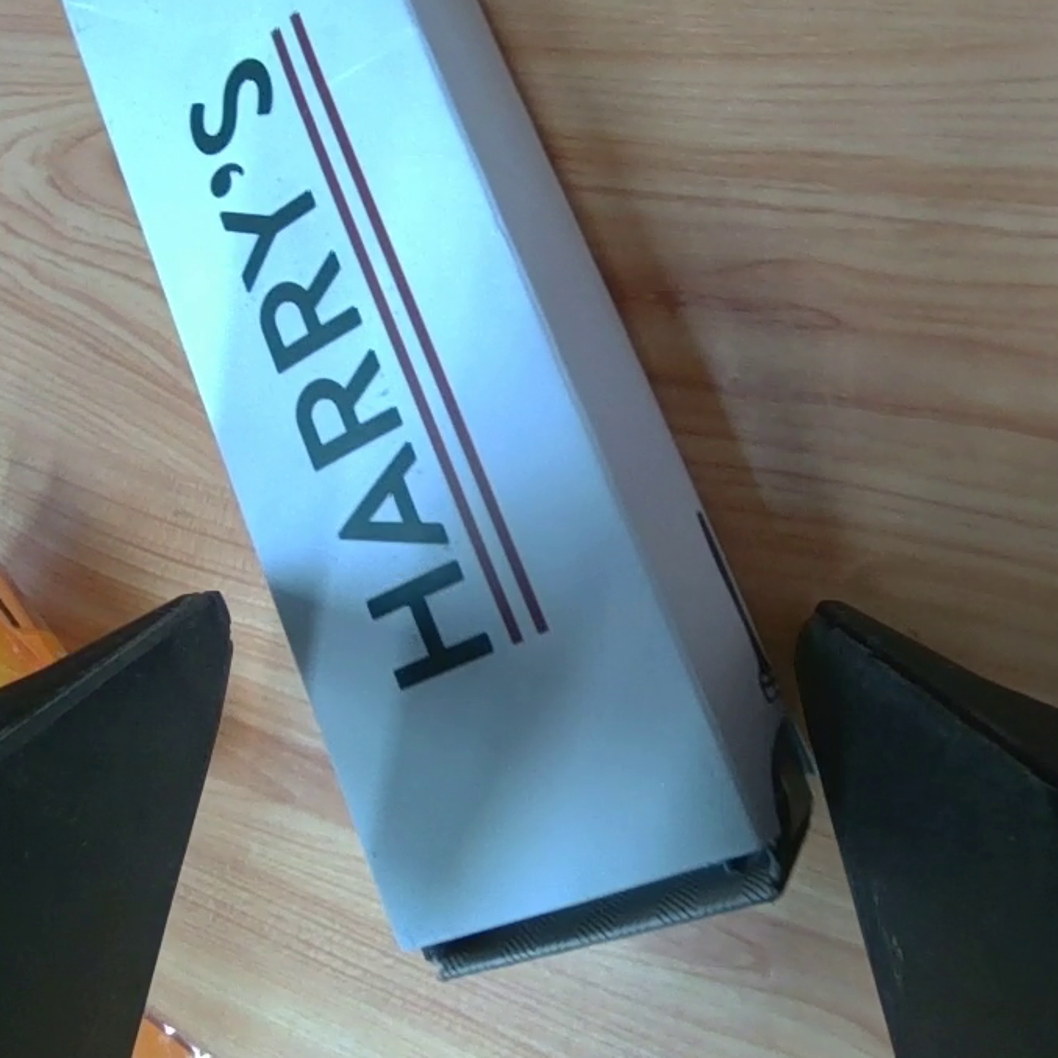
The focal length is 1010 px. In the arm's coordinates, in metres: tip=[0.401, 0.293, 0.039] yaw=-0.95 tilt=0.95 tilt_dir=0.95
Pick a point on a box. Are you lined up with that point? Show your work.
Box: at (561, 738)
Going straight down, the gripper lands at: (512, 626)
Offset right in the image ≈ 0.014 m
Offset up in the image ≈ -0.013 m
Image right, in the arm's axes = (cos(yaw), sin(yaw)) = (cos(-0.95), sin(-0.95)) = (0.582, -0.813)
Image up, in the arm's axes = (-sin(yaw), cos(yaw)) = (0.813, 0.582)
Move = offset right × image right + offset up × image up = 0.014 × (0.582, -0.813) + (-0.013) × (0.813, 0.582) = (-0.002, -0.019) m
Goal = tip + move = (0.401, 0.293) + (-0.002, -0.019) = (0.399, 0.274) m
Distance to move = √((-0.002)² + (-0.019)²) = 0.019 m
Lined up (within 0.02 m)? 0.019 < 0.02, so yes
